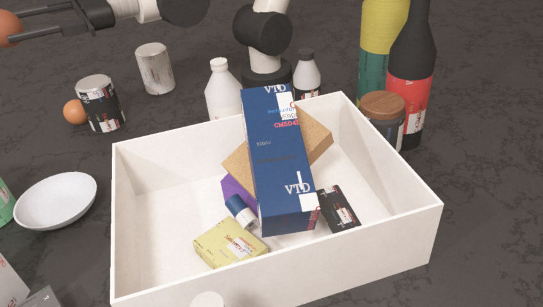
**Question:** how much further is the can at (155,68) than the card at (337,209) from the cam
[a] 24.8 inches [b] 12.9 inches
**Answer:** [b] 12.9 inches

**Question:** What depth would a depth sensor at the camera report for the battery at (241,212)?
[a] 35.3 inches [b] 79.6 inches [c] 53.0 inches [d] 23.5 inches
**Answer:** [d] 23.5 inches

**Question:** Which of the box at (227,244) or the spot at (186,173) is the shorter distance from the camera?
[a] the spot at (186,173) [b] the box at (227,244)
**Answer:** [b] the box at (227,244)

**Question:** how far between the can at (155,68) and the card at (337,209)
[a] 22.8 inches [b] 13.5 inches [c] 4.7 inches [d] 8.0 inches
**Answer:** [a] 22.8 inches

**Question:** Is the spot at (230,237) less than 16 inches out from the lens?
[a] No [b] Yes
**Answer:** [a] No

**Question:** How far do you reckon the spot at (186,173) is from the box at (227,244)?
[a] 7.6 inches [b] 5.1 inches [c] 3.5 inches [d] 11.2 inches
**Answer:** [a] 7.6 inches

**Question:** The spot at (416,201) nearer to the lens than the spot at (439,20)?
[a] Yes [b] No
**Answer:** [a] Yes

